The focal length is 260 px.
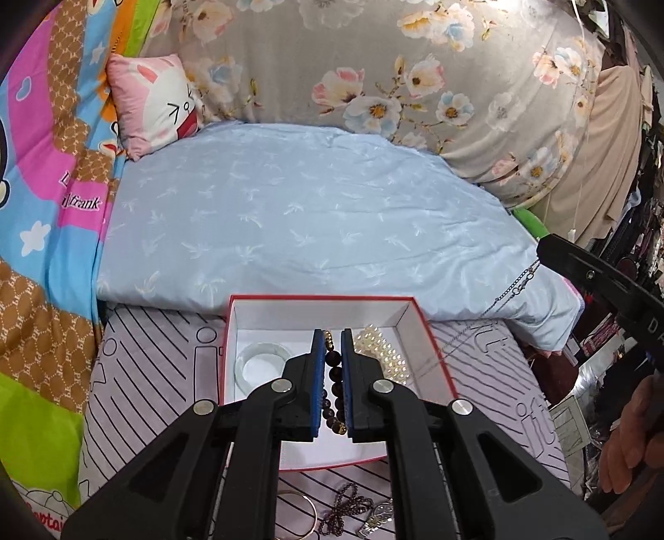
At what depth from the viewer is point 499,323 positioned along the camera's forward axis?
0.417 meters

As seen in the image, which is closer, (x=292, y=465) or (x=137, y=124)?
(x=292, y=465)

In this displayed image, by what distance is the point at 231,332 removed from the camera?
0.826 feet

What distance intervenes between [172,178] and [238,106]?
0.508m

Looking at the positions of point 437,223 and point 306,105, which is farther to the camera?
point 306,105

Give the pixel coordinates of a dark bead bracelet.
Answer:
[334, 393]

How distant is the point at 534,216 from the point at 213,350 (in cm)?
126.7

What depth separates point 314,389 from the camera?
0.082 m

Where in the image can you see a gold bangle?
(309, 509)

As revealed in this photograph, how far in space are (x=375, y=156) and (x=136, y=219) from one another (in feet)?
2.454

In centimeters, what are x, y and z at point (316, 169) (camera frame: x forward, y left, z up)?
(63.8, 4.2, 26.4)

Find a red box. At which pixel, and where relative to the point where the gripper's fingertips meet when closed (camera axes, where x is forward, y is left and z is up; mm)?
[432, 353], offset (140, -117, -63)

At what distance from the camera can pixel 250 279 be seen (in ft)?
1.053

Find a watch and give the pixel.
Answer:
(380, 517)

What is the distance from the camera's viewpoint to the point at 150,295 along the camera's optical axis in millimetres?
262

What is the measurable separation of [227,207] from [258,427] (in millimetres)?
428

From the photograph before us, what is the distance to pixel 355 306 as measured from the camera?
310mm

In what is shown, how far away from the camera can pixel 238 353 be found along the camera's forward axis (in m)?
0.267

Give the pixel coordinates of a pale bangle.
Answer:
(245, 362)

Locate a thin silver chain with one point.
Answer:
[511,293]

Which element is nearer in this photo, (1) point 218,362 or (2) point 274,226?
(1) point 218,362

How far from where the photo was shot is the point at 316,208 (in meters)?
0.485

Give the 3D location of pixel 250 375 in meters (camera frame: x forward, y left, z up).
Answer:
(0.259, 0.091, -0.119)
